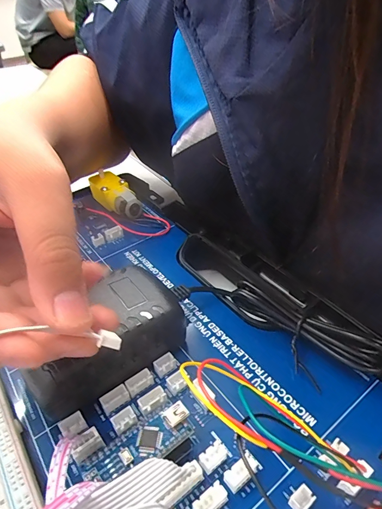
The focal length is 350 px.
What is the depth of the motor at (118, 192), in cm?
29.2
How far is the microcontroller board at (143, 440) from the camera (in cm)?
14.4
